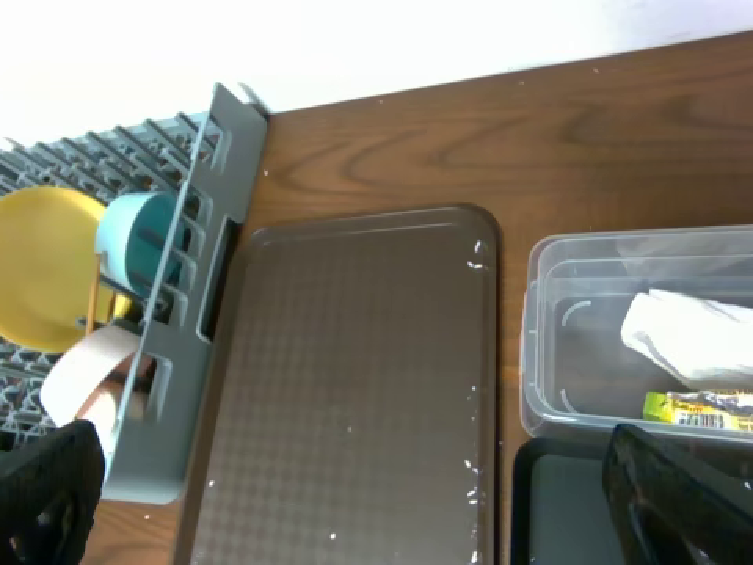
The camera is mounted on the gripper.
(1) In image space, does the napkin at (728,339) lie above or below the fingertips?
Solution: Above.
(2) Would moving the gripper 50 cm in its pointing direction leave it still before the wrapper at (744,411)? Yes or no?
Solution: No.
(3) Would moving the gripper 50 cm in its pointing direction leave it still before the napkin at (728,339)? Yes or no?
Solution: No.
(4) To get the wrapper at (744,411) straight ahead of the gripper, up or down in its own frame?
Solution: Down.
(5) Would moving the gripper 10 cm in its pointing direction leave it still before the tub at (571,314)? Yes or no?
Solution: Yes.
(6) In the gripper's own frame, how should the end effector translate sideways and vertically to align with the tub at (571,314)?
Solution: Right 190 mm; down 136 mm.
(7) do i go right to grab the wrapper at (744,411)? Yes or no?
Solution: Yes.
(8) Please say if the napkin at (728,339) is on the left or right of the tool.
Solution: Right.
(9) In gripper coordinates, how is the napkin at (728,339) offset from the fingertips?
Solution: Right 274 mm; down 119 mm; forward 244 mm.
